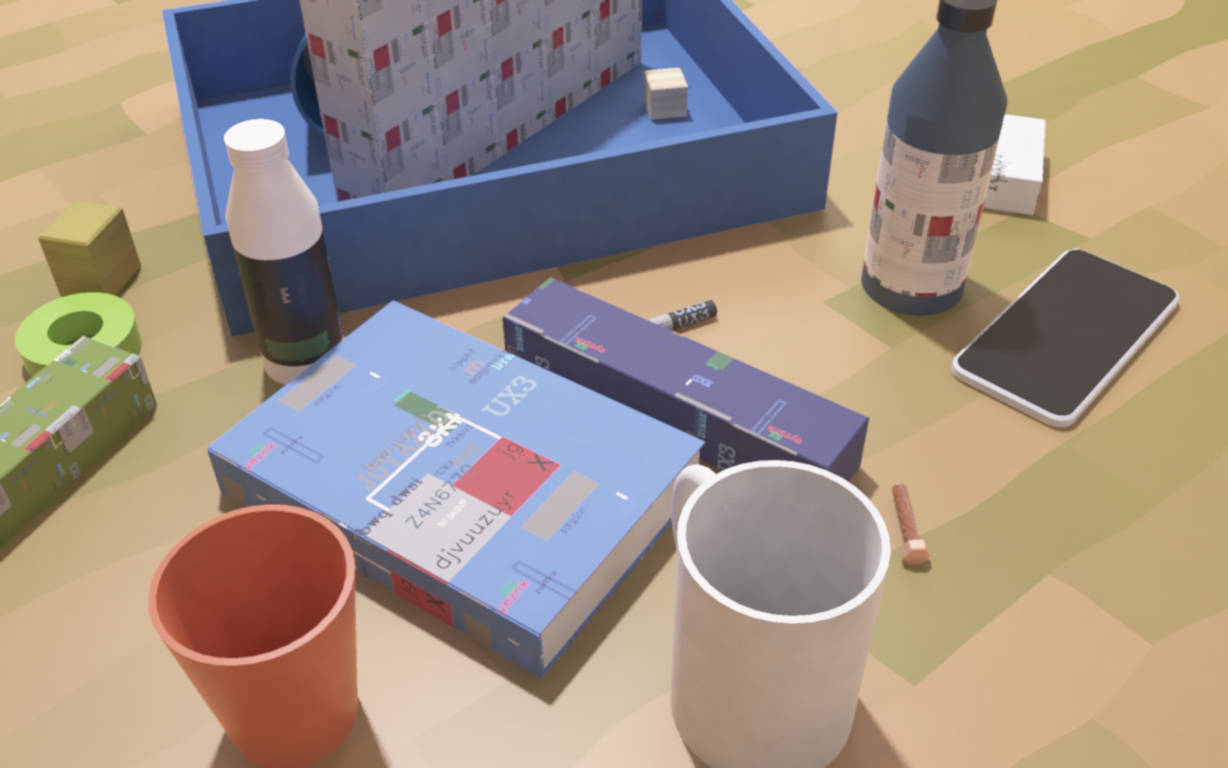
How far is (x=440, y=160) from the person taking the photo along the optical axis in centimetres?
84.5

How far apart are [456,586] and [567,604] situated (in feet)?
0.170

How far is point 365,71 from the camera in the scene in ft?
2.476

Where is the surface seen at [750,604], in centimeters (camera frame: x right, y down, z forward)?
(6.4, 10.2, 57.9)

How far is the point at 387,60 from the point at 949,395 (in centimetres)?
39.3

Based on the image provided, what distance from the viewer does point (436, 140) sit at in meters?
0.833

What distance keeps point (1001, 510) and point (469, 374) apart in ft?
0.956

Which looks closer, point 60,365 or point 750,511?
point 750,511

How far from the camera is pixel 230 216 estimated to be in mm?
656

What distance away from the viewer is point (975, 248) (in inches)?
32.27

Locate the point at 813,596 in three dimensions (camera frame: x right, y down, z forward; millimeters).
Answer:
(90, 96, 563)

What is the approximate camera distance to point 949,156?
0.691 meters

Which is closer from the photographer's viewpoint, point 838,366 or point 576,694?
point 576,694

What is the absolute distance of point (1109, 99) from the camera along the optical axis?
96.1 centimetres

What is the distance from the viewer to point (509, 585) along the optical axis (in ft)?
1.879

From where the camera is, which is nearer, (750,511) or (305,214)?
(750,511)

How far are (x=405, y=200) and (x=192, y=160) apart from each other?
5.56 inches
